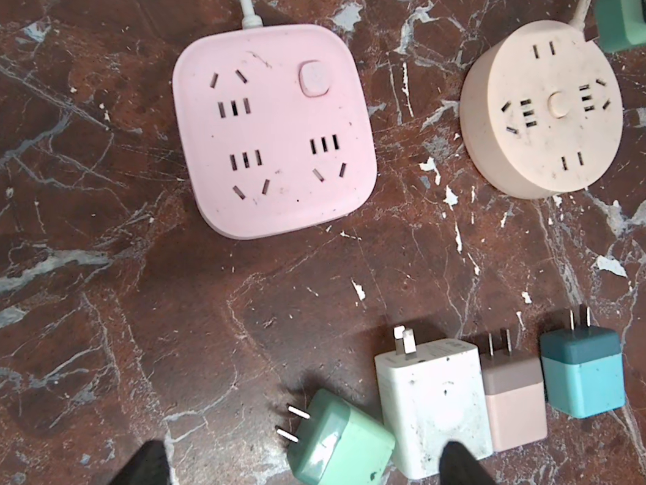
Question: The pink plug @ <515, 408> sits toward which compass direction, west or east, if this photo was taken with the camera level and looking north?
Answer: East.

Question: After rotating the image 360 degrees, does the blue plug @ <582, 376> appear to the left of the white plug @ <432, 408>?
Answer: No.

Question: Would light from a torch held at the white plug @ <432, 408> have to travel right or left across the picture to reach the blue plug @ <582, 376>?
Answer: Right.

